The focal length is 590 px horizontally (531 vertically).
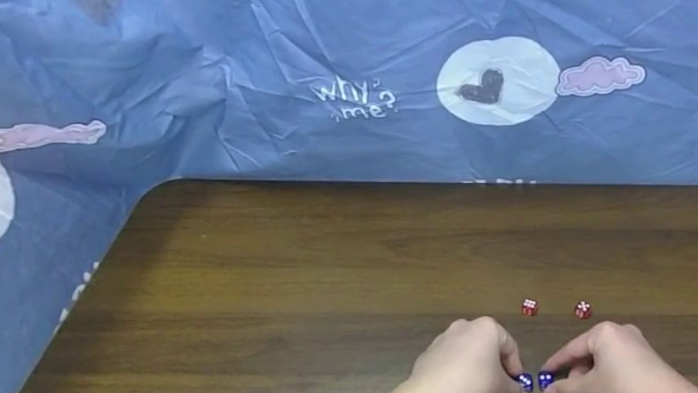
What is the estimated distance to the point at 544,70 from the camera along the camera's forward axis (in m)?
0.561

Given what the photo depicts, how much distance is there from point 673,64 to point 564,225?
0.243 metres

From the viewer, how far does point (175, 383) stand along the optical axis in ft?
2.029

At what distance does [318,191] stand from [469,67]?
0.302 meters

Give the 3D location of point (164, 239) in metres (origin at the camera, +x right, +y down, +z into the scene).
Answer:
(-0.199, 0.054, 0.752)

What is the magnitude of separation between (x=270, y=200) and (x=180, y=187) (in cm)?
11.7

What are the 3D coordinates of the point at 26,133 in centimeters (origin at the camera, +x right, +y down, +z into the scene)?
(-27.2, -6.2, 61.7)

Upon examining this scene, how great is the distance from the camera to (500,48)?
54.2cm

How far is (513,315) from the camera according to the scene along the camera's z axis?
1.971 ft

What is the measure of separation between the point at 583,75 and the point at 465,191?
246 millimetres

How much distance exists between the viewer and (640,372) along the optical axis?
42.9 cm

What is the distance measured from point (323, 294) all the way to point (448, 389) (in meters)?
0.247

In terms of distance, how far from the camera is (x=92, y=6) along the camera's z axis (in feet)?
1.929

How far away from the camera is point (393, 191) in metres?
0.777

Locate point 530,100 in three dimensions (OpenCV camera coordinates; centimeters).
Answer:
(18.7, -11.2, 59.9)

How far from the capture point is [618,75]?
22.09 inches

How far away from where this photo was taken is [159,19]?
24.78 inches
